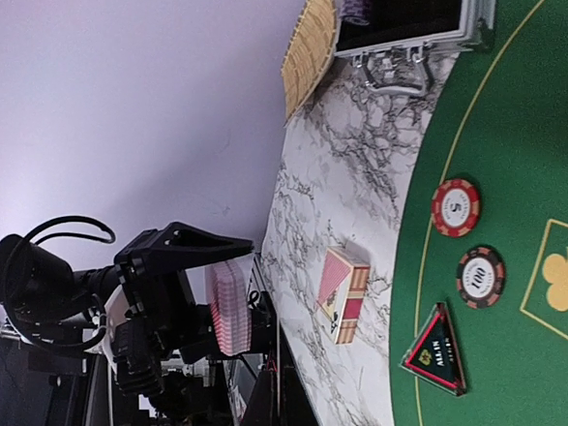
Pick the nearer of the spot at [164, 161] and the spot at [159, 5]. spot at [159, 5]
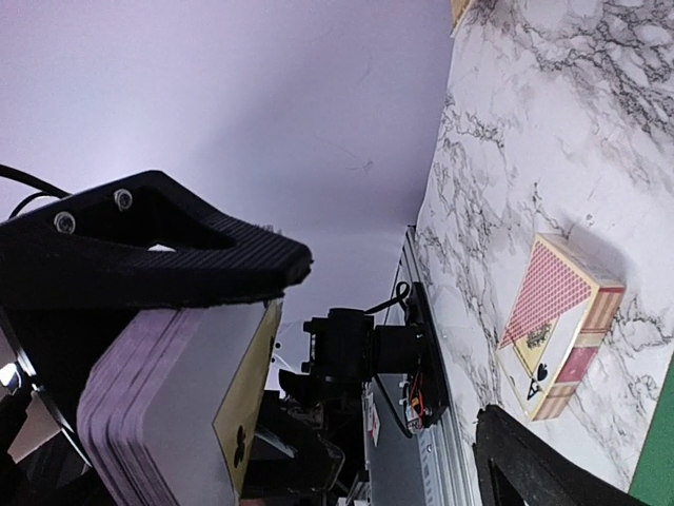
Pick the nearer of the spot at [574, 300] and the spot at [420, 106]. spot at [574, 300]
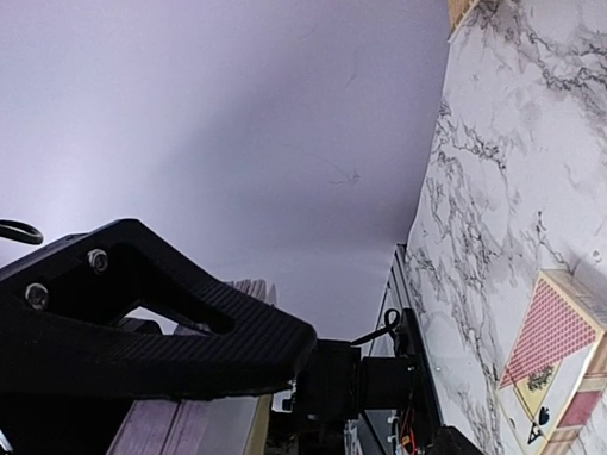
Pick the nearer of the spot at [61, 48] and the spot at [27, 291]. spot at [27, 291]
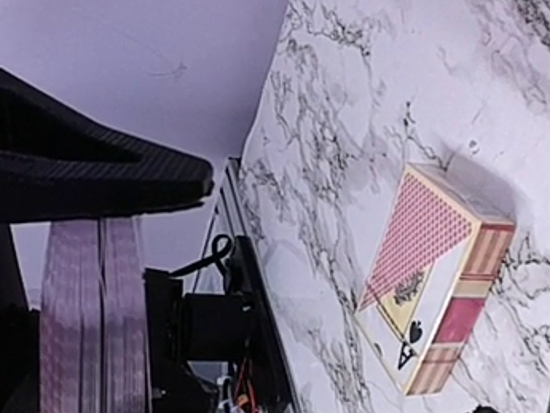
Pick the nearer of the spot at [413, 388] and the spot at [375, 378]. spot at [413, 388]
